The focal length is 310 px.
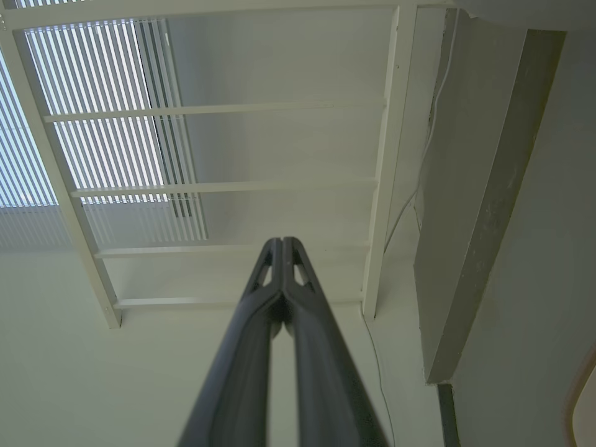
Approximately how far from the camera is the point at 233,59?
826mm

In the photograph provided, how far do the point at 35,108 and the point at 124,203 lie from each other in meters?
0.419

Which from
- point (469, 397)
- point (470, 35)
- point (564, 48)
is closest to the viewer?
point (564, 48)

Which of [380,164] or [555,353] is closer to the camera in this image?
[555,353]

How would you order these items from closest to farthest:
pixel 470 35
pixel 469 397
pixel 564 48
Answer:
1. pixel 564 48
2. pixel 470 35
3. pixel 469 397

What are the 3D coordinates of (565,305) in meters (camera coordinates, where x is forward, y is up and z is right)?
(0.545, -0.141, 0.462)

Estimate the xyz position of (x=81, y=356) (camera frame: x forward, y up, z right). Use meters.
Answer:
(0.918, -0.434, -0.702)

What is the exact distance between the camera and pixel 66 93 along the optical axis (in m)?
0.743

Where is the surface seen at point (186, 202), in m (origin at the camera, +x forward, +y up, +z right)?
(0.982, 0.069, -0.367)

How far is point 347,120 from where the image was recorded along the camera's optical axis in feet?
3.032

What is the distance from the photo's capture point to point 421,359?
964 millimetres

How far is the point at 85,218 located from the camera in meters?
0.779

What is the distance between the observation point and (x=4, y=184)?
97.3 centimetres

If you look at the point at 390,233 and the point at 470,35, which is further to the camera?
the point at 390,233

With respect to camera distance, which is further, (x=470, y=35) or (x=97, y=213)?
(x=97, y=213)

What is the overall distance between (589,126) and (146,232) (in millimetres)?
1166

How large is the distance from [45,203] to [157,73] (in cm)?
69.9

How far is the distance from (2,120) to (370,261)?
4.011 feet

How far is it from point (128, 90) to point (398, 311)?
101.7 cm

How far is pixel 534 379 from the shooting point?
61.9 cm

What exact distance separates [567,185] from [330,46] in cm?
62.9

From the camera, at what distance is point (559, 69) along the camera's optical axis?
1.724 ft

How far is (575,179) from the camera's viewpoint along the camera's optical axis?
0.516 m
